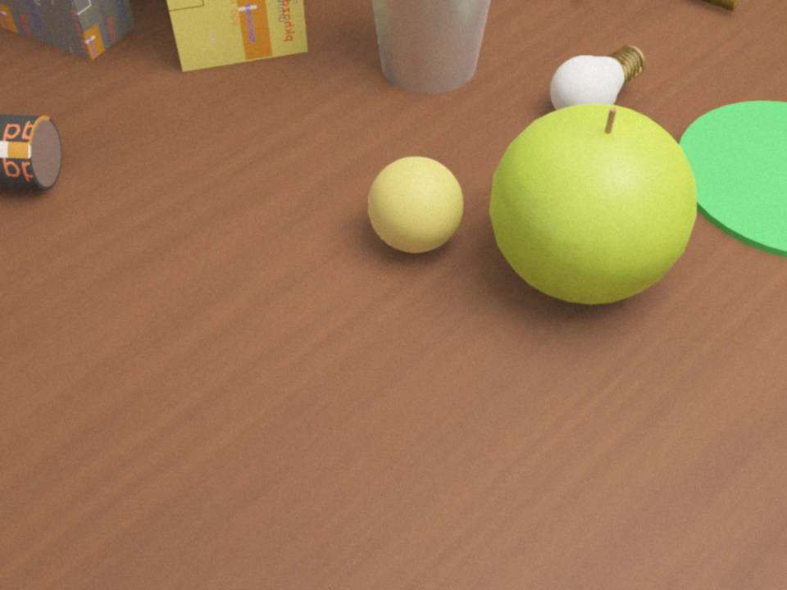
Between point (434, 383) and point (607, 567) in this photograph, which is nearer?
point (607, 567)

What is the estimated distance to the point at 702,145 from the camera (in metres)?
0.411

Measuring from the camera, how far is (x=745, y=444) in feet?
1.025

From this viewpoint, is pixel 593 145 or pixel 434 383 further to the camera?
pixel 434 383

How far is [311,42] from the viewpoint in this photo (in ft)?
1.551

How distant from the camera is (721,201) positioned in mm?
387

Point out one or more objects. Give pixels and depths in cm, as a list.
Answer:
- bulb [595,78]: 40.4 cm

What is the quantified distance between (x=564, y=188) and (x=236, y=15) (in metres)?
0.219

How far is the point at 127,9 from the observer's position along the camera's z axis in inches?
18.53

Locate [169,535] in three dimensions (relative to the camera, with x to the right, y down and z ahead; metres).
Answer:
(-0.075, 0.080, 0.291)

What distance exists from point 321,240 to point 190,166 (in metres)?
0.080

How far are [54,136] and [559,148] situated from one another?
0.759ft

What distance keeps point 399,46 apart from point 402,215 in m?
0.120

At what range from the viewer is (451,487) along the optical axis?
11.87 inches

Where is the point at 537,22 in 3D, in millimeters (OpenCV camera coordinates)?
(80, -152, 485)

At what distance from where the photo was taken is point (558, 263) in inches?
12.38

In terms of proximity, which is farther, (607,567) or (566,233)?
(566,233)

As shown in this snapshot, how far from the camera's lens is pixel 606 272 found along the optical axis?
31.2 cm
